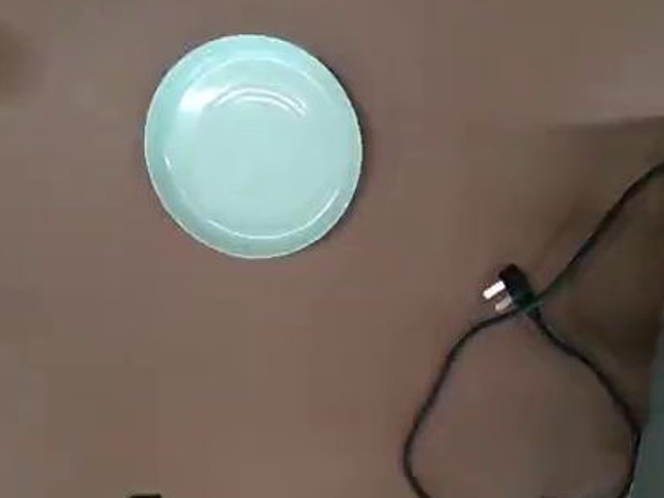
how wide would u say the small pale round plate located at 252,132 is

Around 18.5 cm across.

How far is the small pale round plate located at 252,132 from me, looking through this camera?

About 54.6 cm from the camera.

